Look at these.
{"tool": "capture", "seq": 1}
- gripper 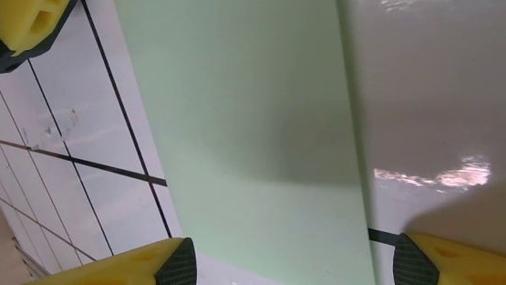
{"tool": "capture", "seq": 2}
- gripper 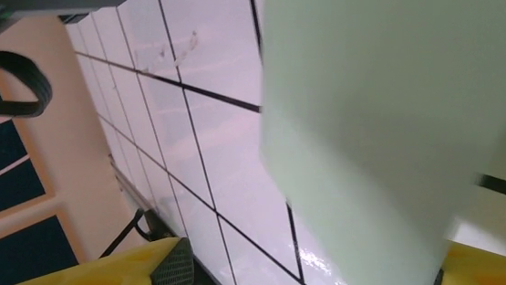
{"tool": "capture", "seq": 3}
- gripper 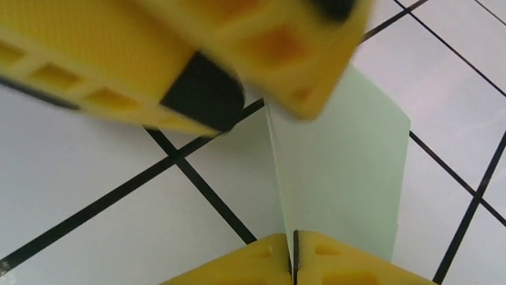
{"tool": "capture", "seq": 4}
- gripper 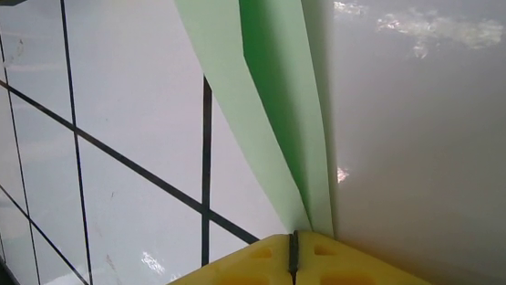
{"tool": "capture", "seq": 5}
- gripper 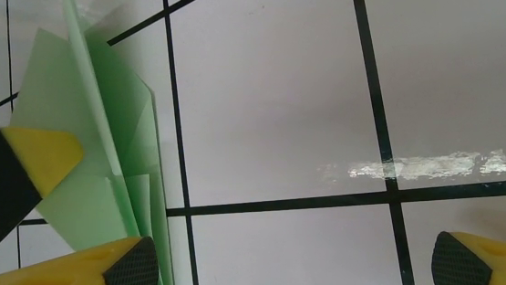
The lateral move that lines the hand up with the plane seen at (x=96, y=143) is 4.3 inches left.
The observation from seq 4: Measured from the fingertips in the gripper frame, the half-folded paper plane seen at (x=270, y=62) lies 0.2 inches left, 1.8 inches up and 0.7 inches forward.
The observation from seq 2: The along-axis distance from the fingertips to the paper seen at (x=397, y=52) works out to 1.1 inches.
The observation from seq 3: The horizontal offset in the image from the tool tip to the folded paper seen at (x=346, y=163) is 0.9 inches right.
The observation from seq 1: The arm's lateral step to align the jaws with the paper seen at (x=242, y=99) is 0.6 inches left.
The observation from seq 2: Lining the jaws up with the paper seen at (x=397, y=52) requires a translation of 1.1 inches right and 1.8 inches up.
